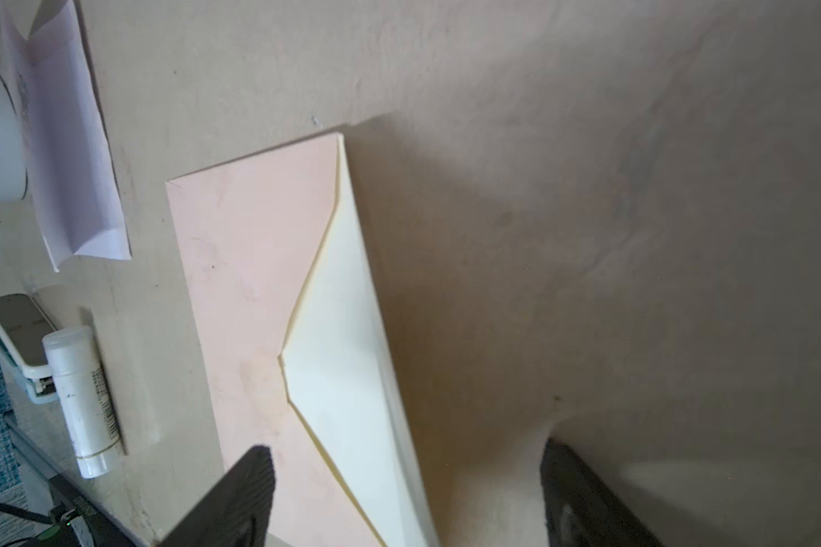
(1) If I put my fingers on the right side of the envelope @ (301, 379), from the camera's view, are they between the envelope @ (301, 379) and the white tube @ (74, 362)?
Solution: No.
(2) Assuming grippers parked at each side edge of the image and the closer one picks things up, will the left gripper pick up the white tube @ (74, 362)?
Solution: Yes.
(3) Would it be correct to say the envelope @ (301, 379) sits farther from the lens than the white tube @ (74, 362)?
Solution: No.
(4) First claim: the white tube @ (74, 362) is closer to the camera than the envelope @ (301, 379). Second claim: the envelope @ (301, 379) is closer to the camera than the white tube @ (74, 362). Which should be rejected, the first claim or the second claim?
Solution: The first claim.
